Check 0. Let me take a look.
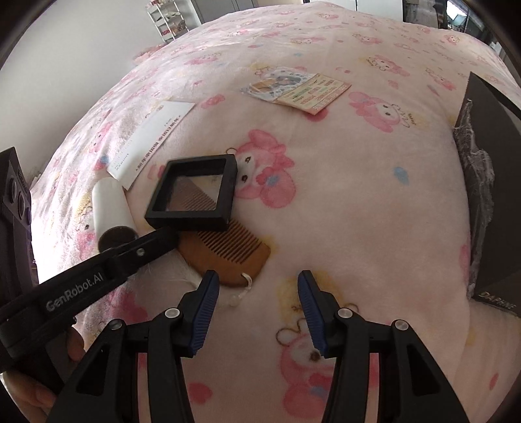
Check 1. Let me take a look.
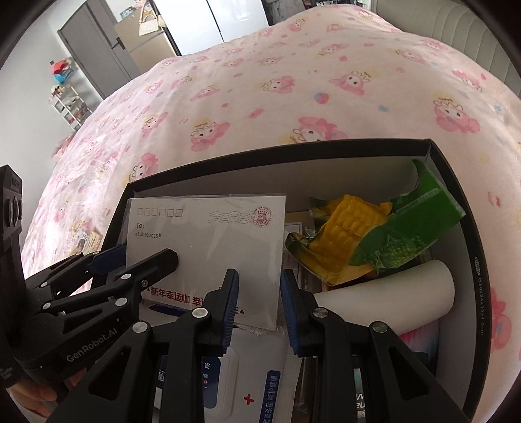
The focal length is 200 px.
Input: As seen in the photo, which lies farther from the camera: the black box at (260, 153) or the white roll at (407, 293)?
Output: The black box
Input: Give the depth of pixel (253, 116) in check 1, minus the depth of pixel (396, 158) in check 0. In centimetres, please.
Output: 18.4 cm
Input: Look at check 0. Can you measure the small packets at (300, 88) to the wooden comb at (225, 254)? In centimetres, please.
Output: 21.6 cm
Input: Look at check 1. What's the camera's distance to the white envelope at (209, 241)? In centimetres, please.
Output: 13.9 cm
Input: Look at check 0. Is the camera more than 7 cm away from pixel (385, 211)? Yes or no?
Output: Yes
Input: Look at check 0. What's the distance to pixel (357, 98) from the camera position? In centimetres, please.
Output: 18.3 cm
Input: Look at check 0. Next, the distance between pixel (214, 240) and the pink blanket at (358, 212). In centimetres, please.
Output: 10.6 cm
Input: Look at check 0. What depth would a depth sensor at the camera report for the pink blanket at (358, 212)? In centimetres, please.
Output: 12.9 cm
